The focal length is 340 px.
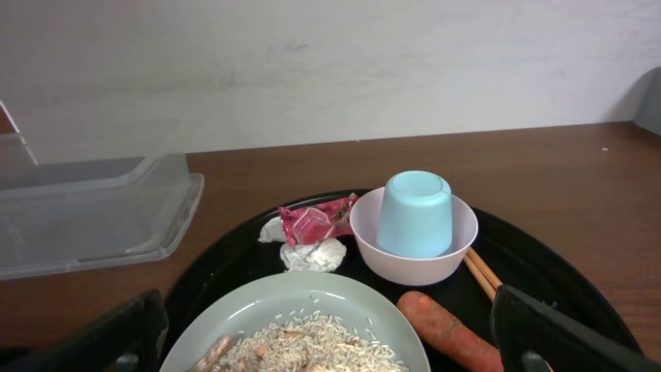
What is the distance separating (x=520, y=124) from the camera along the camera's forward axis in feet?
2.05

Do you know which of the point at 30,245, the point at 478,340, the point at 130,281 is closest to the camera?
the point at 478,340

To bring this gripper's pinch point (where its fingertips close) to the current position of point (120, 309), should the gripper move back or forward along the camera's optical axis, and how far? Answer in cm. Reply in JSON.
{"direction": "back", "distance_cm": 1.8}

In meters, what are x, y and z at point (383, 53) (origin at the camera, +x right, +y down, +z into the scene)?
(0.086, -0.222, 0.555)

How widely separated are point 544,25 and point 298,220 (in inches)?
20.42

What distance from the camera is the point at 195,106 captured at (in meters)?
0.59

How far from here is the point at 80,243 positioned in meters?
0.39

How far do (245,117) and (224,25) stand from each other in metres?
0.15

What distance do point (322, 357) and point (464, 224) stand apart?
17.5 cm

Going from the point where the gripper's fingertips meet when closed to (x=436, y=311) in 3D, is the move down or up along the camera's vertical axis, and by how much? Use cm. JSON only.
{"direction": "down", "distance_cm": 6.1}

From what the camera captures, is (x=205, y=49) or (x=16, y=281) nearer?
(x=16, y=281)

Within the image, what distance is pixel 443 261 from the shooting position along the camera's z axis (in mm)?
284

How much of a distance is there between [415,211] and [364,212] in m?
0.07

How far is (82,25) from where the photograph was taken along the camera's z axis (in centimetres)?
51.8

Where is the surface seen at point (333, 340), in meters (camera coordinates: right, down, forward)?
(0.001, 0.123, 0.268)

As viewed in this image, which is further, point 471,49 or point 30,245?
point 471,49

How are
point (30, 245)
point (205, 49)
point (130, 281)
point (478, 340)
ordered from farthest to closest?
point (205, 49)
point (30, 245)
point (130, 281)
point (478, 340)

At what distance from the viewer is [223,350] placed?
0.26 metres

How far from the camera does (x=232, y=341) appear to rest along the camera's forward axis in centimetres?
27.3

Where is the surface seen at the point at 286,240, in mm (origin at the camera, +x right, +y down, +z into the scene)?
(-46, 54, 338)

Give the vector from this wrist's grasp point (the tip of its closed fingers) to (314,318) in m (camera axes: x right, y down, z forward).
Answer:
(-0.014, 0.079, 0.192)

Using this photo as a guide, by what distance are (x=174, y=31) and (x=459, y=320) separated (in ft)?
1.85

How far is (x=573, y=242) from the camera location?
0.36 m

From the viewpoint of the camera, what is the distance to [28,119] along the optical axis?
59.4cm

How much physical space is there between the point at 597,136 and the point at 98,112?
878 mm

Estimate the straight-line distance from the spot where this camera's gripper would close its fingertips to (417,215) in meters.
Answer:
0.21

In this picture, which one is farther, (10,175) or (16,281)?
(10,175)
